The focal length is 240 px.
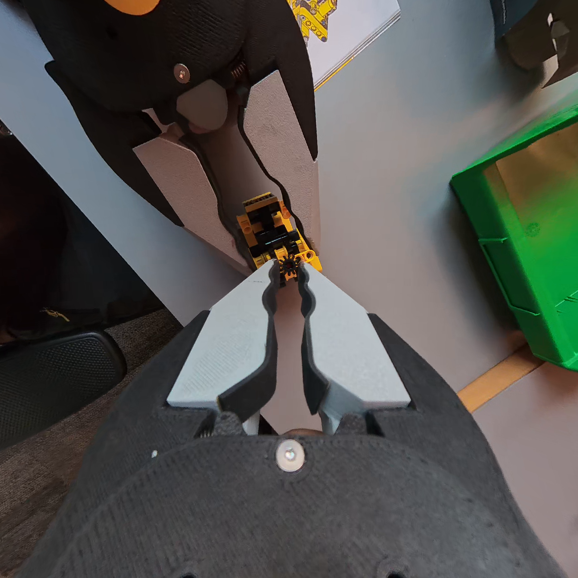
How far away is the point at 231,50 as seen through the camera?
9.3 cm

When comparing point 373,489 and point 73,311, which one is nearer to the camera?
point 373,489

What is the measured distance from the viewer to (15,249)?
269mm

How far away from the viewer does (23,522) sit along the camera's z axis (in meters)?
1.007

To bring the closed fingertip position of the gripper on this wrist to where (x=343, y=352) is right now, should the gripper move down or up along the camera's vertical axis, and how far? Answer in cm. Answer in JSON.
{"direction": "down", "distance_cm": 3.4}

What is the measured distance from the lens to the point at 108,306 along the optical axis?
346 millimetres

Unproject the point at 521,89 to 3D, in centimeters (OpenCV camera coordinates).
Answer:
(21.1, -18.1, 22.0)

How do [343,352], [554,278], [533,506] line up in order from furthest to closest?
1. [533,506]
2. [554,278]
3. [343,352]

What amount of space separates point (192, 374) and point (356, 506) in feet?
0.167

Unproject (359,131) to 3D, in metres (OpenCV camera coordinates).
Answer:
(0.061, -0.136, 0.210)

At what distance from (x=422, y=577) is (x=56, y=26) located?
0.558 ft

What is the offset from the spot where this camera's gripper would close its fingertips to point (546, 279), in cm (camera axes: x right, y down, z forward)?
(27.5, 0.4, 10.6)

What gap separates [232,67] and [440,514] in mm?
150

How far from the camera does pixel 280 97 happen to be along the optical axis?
107 mm

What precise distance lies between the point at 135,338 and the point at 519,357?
1.083m

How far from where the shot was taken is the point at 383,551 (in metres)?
0.039

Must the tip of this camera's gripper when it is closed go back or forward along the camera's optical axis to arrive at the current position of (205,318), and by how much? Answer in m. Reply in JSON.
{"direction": "back", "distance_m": 0.061}

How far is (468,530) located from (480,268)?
27.3 cm

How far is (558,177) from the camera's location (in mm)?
239

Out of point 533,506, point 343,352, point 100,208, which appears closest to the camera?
point 343,352

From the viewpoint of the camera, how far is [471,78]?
8.38 inches

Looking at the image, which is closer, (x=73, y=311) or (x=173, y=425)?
(x=173, y=425)

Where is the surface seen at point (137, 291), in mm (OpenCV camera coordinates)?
(-216, 4, 346)

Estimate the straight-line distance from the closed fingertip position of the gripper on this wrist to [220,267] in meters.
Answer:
0.087

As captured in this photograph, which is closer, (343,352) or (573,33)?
(343,352)

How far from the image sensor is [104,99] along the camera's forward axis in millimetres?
94

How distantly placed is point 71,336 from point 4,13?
0.854 ft
